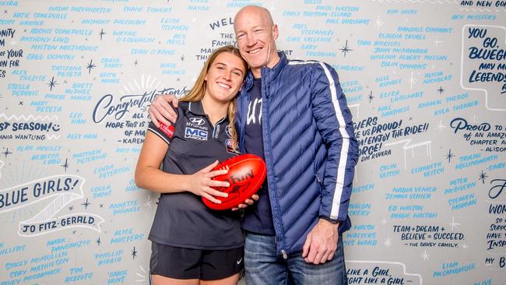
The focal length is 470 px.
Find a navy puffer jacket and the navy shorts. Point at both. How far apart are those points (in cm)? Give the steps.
Navy puffer jacket: at (303, 148), depth ~ 179.7 cm
Navy shorts: at (195, 262), depth ~ 183.2 cm
Offset in the image plane ~ 61.5 cm
Depth offset = 183.2 - 179.7 = 3.5 cm
Straight-line distance = sqrt(offset in the image plane**2 + depth offset**2) = sqrt(61.5**2 + 3.5**2) = 61.6 cm
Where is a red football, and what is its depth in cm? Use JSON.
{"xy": [239, 180], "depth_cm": 169.4}
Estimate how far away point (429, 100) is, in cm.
239.6
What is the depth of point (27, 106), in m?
2.331
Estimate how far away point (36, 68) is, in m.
2.335
